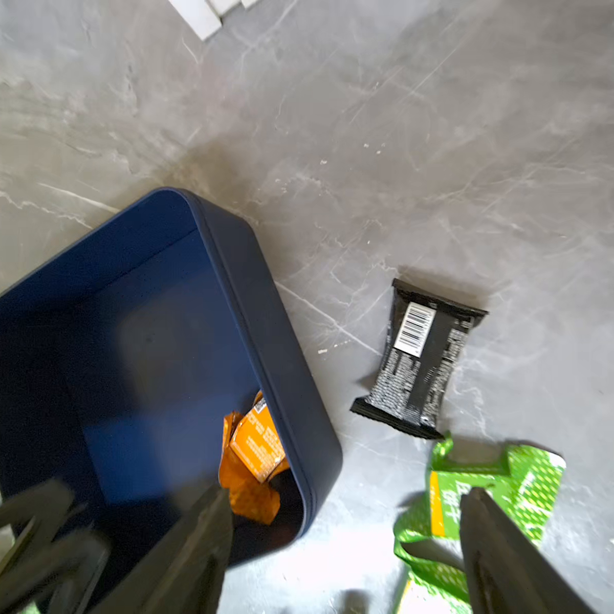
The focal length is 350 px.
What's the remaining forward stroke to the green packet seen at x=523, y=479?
Close to 6.9cm.
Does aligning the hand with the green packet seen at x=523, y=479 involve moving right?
Yes
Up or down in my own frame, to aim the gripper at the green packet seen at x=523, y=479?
Go down.
